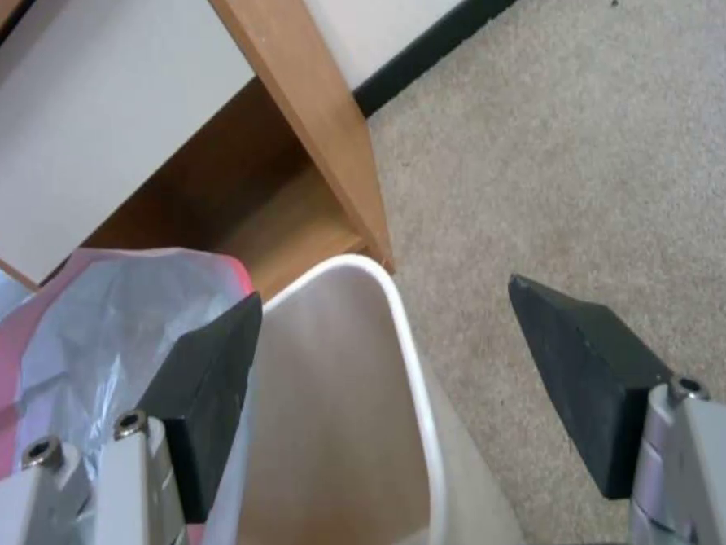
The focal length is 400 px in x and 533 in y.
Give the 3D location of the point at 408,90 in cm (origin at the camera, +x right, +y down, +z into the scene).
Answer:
(8.8, -26.9, 77.5)

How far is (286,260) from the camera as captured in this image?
2.043ft

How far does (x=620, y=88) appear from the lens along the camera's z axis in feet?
1.695

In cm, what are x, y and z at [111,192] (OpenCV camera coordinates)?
(-29.2, -7.0, 45.0)

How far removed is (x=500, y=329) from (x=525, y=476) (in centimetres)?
12.7

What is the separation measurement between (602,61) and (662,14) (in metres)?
0.083

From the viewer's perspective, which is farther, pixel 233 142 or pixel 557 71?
pixel 233 142

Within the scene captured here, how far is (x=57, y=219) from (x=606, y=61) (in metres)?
0.728

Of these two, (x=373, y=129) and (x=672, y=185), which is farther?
(x=373, y=129)

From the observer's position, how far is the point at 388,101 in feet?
2.608

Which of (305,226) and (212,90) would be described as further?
(305,226)

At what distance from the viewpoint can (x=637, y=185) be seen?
0.447 m

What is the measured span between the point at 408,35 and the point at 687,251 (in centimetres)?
53.8

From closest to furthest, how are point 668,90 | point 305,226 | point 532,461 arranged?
point 532,461, point 668,90, point 305,226

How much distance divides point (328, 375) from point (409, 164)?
447 millimetres

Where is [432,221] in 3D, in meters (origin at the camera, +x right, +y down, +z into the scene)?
(0.103, -0.058, 0.591)

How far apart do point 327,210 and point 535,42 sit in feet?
1.304

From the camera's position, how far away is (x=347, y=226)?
58.2cm

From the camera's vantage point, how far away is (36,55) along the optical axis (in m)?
0.357

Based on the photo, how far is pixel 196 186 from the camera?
821 mm

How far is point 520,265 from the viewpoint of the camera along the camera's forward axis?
48.1cm

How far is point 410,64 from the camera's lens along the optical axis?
776mm

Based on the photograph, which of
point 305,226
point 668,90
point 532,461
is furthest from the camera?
point 305,226
